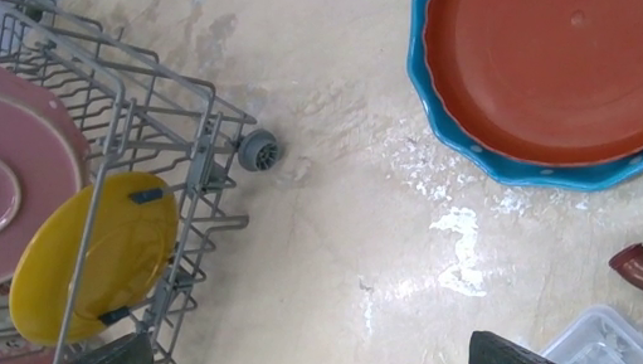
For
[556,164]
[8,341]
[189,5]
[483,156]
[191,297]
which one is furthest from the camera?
[8,341]

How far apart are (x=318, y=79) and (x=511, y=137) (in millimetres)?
170

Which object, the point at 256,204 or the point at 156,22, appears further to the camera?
the point at 156,22

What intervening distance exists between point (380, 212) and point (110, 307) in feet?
0.710

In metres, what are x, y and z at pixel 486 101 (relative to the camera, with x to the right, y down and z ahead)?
(0.102, -0.050, 0.344)

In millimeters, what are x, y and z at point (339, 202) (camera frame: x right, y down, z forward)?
(13, 16, 427)

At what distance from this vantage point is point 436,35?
0.358 metres

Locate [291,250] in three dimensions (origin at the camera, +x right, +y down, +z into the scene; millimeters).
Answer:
(-26, 57, 456)

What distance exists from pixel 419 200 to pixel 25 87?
29.4cm

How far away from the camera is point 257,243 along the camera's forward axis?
48.0 centimetres

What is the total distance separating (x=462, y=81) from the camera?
1.161ft

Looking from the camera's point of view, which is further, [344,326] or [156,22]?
[156,22]

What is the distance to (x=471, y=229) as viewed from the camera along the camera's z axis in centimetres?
36.0

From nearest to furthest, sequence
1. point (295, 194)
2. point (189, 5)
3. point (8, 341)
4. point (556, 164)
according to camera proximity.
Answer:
point (556, 164) < point (295, 194) < point (189, 5) < point (8, 341)

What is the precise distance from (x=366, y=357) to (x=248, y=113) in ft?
0.762

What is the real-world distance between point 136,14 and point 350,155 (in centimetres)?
33.0

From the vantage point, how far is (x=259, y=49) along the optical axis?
0.484m

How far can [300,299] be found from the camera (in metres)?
0.449

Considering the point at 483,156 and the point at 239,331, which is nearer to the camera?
the point at 483,156

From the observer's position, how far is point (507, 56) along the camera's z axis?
338 mm

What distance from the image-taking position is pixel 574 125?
12.27 inches

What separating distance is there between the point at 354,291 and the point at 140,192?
17.4 centimetres

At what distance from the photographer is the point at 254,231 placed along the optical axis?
483mm
